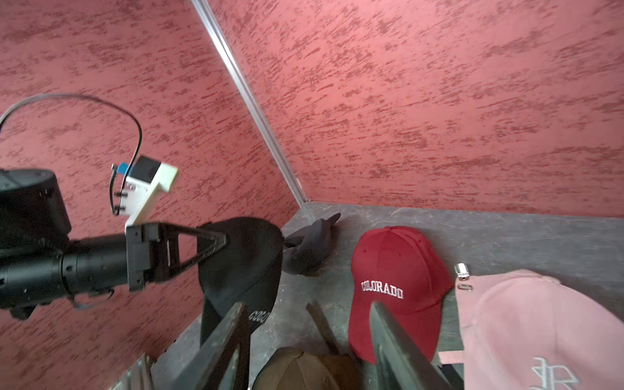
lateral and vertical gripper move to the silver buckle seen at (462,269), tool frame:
Right by 0.29 meters and down by 0.23 meters.
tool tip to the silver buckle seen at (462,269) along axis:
0.25 meters.
